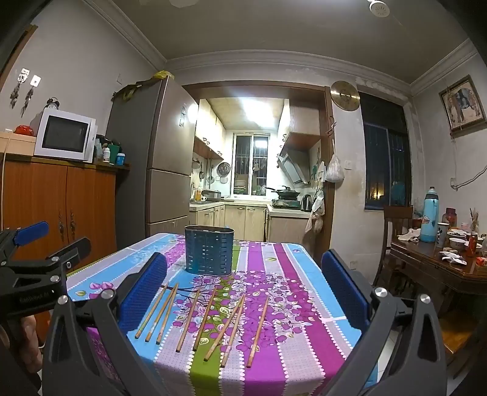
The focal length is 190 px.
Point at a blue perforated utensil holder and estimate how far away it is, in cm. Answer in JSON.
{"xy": [208, 245], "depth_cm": 52.3}
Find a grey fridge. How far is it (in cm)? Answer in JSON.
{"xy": [152, 128], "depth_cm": 105.5}
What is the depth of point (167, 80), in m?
1.032
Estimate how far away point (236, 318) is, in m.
0.328
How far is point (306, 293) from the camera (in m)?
0.436
